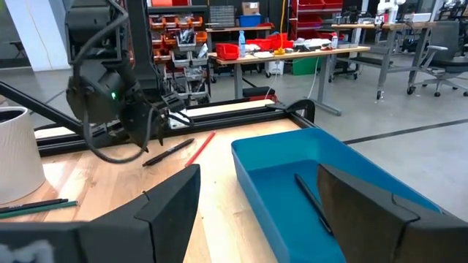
Operator: Find the distance between the tray seen at (278, 158) and the camera. Report lengths in cm. Tell me briefly.
Robot: From the lens, the tray seen at (278, 158) is about 46.3 cm away.
Operator: The tray seen at (278, 158): left or right of the hand? Tell me briefly.
Robot: Relative to the end effector, the tray seen at (278, 158) falls on the right.
